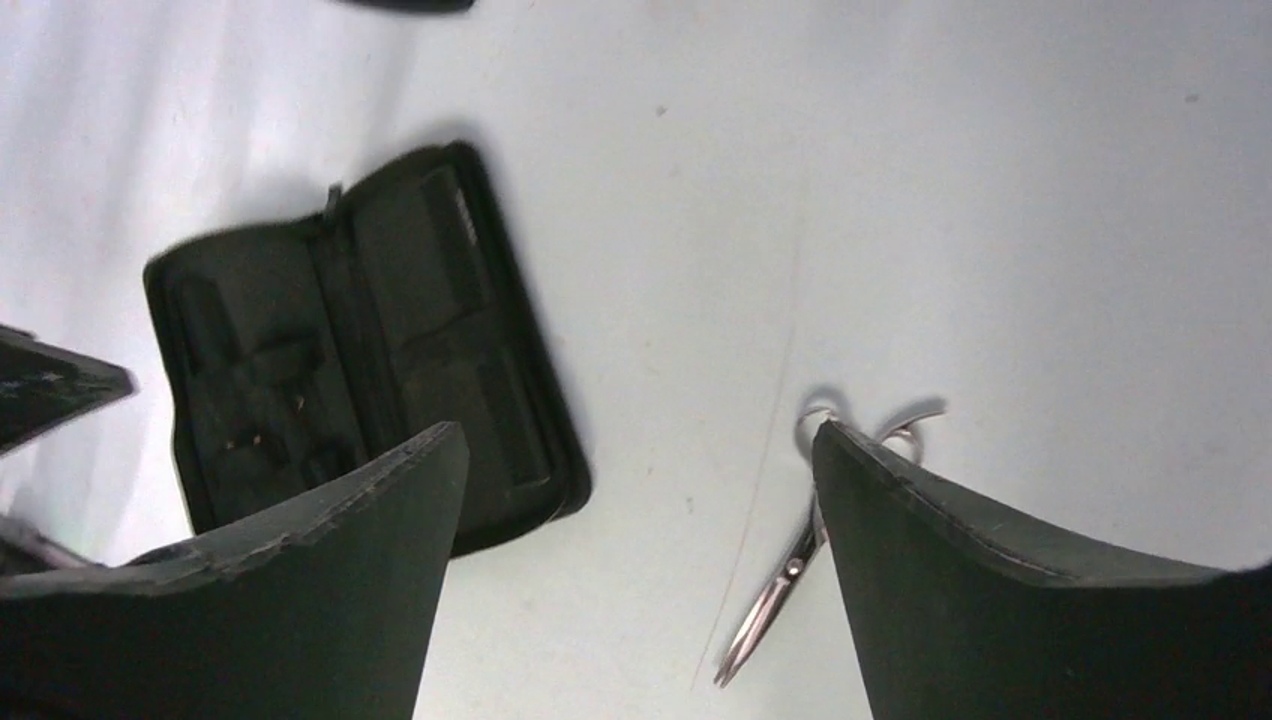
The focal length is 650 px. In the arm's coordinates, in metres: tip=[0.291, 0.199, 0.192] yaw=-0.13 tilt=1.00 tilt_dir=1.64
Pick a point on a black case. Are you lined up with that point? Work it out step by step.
Black case: pixel (347, 330)
Where the gripper would land, going straight down: (747, 425)
Offset right in the picture ≈ -0.230 m
Offset up in the picture ≈ 0.054 m
Picture right, in the arm's axes = (cos(yaw), sin(yaw)) = (cos(-0.13), sin(-0.13)) = (0.992, -0.130)
Picture up, in the arm's axes = (-sin(yaw), cos(yaw)) = (0.130, 0.992)
Move = offset right × picture right + offset up × picture up = -0.230 × (0.992, -0.130) + 0.054 × (0.130, 0.992) = (-0.221, 0.083) m
Target = tip + move = (0.291, 0.199) + (-0.221, 0.083) = (0.070, 0.282) m
Distance to move = √((-0.221)² + 0.083²) = 0.236 m
Lined up (within 0.02 m)? 0.236 ≥ 0.02, so no
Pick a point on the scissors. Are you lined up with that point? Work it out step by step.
Scissors: pixel (801, 554)
Where the gripper would land, going straight down: (747, 425)
Offset right in the picture ≈ 0.024 m
Offset up in the picture ≈ -0.061 m
Picture right, in the arm's axes = (cos(yaw), sin(yaw)) = (cos(-0.13), sin(-0.13)) = (0.992, -0.130)
Picture up, in the arm's axes = (-sin(yaw), cos(yaw)) = (0.130, 0.992)
Move = offset right × picture right + offset up × picture up = 0.024 × (0.992, -0.130) + (-0.061) × (0.130, 0.992) = (0.016, -0.064) m
Target = tip + move = (0.291, 0.199) + (0.016, -0.064) = (0.307, 0.135) m
Distance to move = √(0.016² + (-0.064)²) = 0.066 m
Lined up (within 0.02 m)? 0.066 ≥ 0.02, so no
